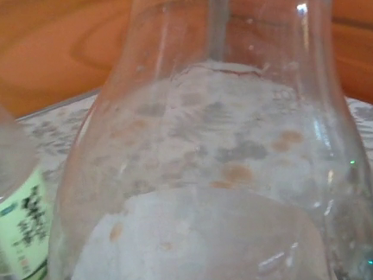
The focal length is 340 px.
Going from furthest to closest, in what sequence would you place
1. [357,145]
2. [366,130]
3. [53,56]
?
1. [53,56]
2. [366,130]
3. [357,145]

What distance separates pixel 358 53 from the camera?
0.645 m

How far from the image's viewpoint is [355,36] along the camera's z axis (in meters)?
0.638

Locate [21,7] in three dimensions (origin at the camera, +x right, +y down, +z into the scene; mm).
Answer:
(-248, -199, 526)

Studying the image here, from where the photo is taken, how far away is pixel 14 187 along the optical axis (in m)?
0.212

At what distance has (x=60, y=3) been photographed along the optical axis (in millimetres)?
570

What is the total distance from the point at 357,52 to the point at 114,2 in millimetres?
470

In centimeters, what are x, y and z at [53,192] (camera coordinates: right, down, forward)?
(-15.3, 6.0, 38.9)

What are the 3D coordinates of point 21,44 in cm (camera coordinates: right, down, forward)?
(-25.8, -14.9, 54.4)

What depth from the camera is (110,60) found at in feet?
2.238

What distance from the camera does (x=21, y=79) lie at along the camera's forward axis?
0.560 m

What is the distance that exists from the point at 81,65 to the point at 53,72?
57 millimetres

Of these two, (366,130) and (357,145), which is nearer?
(357,145)

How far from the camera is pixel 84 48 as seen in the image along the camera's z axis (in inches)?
24.81

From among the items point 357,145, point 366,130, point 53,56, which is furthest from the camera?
point 53,56

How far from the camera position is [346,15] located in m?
0.639

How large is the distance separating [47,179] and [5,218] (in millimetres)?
206

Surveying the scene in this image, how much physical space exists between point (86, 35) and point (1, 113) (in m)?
0.449

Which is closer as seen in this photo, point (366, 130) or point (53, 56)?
point (366, 130)

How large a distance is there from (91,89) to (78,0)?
0.160 meters

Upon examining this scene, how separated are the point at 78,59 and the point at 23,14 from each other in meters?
0.119

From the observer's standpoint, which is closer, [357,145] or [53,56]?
[357,145]

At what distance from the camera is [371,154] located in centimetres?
47.5
